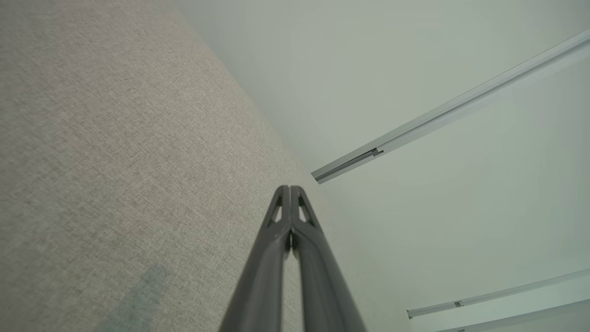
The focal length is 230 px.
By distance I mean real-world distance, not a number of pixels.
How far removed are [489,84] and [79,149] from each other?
80.8cm

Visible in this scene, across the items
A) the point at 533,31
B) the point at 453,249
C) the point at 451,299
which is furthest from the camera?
the point at 451,299

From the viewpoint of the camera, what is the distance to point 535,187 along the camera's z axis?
72.6 centimetres

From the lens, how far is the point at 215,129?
0.845 feet

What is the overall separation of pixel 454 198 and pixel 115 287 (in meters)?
0.949

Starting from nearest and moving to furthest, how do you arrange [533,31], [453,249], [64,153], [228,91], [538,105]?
[64,153] < [228,91] < [533,31] < [538,105] < [453,249]

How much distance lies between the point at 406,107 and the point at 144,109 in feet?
2.151

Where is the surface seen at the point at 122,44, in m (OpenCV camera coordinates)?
(-0.162, -0.124, 0.205)

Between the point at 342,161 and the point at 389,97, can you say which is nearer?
the point at 389,97

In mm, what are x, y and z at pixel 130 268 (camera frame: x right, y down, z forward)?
(-99, 56, 134)

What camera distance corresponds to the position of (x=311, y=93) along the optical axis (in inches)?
25.75

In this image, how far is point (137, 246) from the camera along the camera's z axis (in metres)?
0.141

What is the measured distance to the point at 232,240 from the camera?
0.204 metres

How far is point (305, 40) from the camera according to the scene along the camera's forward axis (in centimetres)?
58.1

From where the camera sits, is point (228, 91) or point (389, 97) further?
point (389, 97)

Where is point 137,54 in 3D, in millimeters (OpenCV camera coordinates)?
(-154, -119, 216)

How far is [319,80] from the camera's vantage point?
632mm

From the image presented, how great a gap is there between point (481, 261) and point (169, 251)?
1190 millimetres

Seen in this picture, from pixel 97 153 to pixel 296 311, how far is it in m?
0.218

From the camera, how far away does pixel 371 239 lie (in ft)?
3.115

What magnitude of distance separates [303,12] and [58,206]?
2.028ft

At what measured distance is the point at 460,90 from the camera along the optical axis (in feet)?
1.953

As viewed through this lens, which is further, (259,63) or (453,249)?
(453,249)
